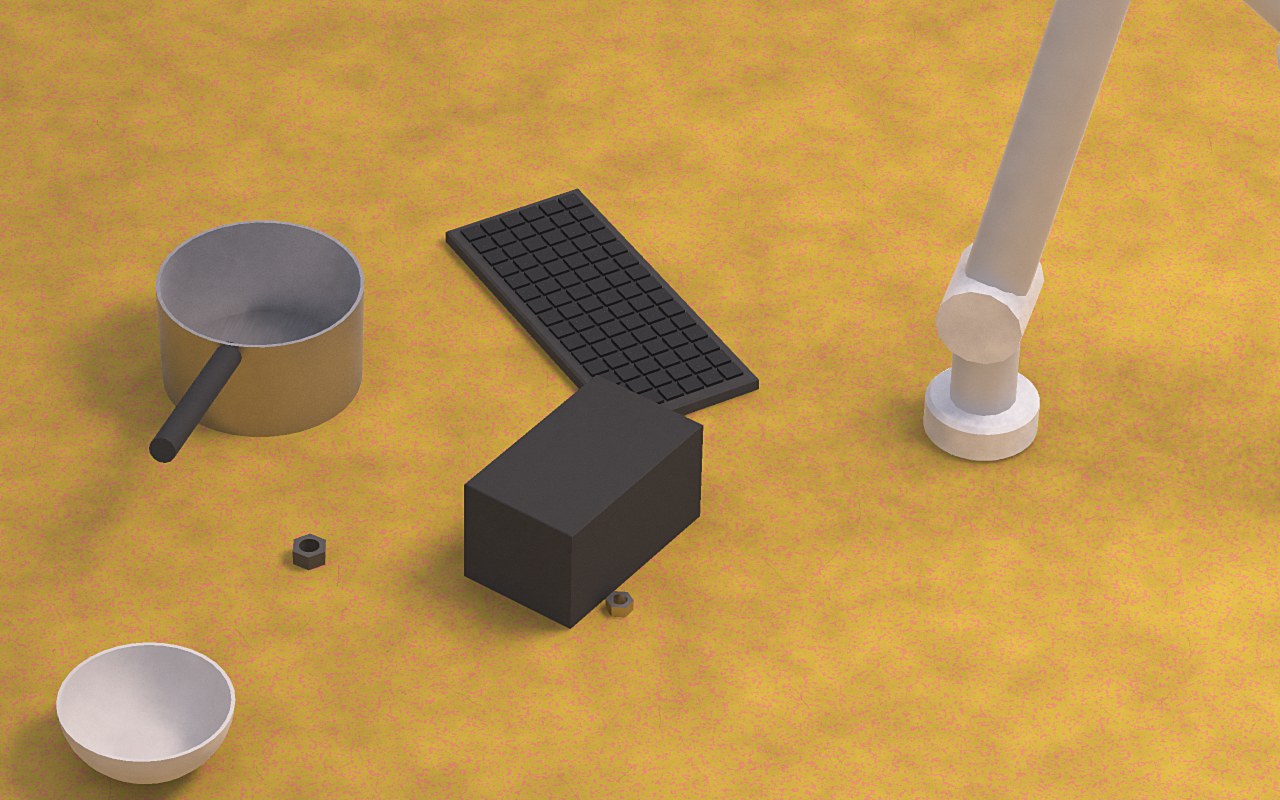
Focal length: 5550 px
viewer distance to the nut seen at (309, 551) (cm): 441
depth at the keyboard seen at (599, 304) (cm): 464
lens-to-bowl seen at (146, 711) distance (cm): 425
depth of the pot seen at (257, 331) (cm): 463
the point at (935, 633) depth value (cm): 435
